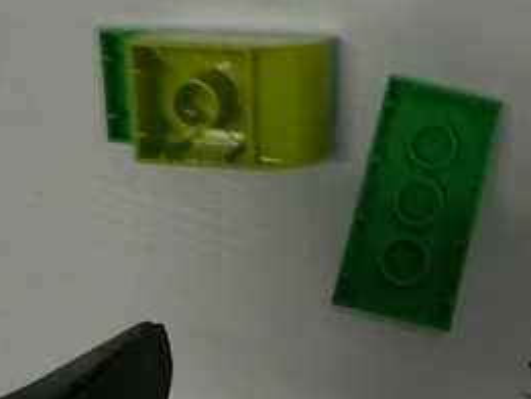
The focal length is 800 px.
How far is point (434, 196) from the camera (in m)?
0.210
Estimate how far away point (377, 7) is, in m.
0.216
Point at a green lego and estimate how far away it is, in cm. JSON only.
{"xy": [418, 200], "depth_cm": 21.0}
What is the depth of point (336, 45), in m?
0.221
